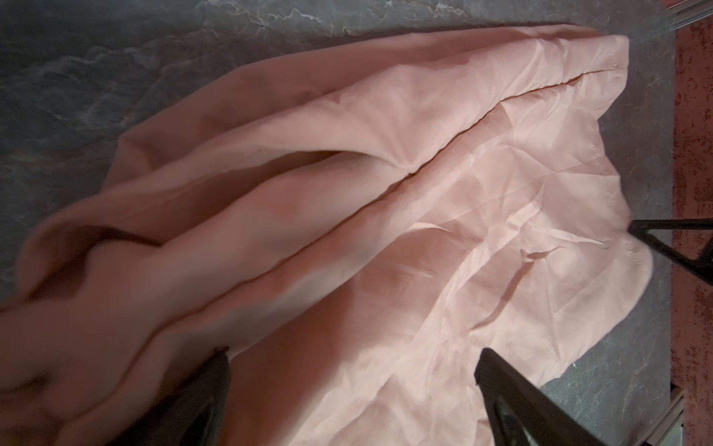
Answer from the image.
What's the spatial distance between pixel (x=484, y=256) and pixel (x=643, y=323), in cm? -> 48.7
Checking: how far is pixel (x=474, y=325) from pixel (x=153, y=48), in cm? -> 25.2
Distance from camera: which is greater, pixel (x=643, y=323) or pixel (x=510, y=327)? -> pixel (x=643, y=323)
What's the length of the vector from pixel (x=565, y=190) to pixel (x=510, y=327), in cm? -> 15.1
